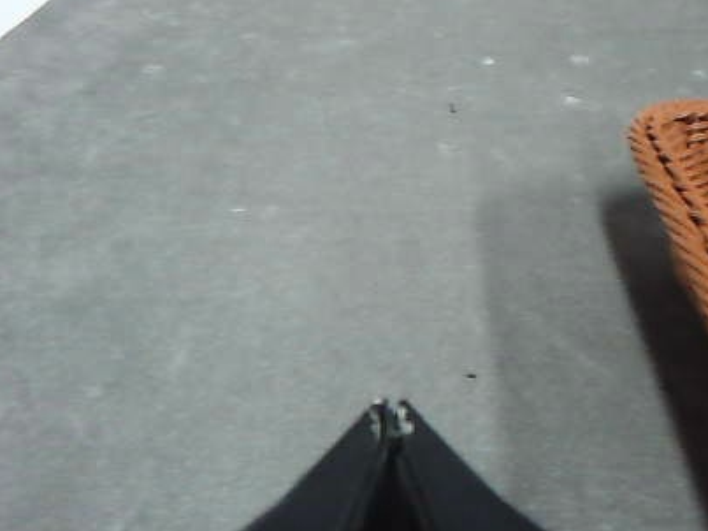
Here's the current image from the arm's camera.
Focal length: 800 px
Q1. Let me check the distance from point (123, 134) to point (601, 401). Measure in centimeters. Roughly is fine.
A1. roughly 32 cm

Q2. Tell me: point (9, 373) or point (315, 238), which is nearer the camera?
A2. point (9, 373)

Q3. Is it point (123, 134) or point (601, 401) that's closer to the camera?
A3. point (601, 401)

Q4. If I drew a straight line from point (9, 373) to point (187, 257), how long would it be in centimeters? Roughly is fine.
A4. roughly 9 cm

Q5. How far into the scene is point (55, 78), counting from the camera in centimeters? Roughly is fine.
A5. roughly 55 cm

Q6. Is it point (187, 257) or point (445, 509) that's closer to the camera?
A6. point (445, 509)

